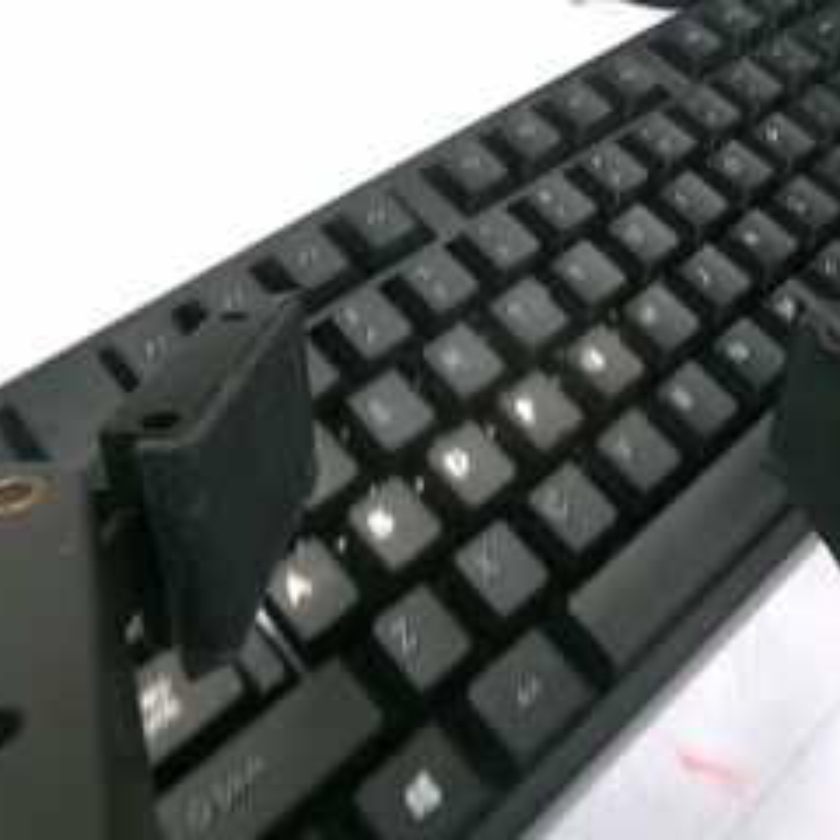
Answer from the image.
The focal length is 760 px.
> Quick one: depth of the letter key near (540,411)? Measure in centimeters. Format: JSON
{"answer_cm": 15.5}
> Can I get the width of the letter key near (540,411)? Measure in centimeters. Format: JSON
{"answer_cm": 1.3}
